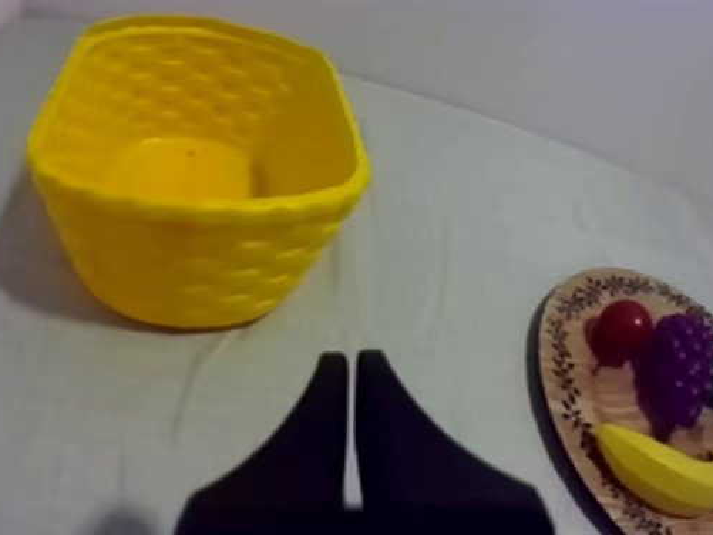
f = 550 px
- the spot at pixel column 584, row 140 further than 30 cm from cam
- yes
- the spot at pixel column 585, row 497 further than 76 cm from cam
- no
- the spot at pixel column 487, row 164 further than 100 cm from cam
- no
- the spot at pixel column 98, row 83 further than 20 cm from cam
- yes
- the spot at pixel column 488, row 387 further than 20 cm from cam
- yes
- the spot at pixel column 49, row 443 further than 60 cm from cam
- no
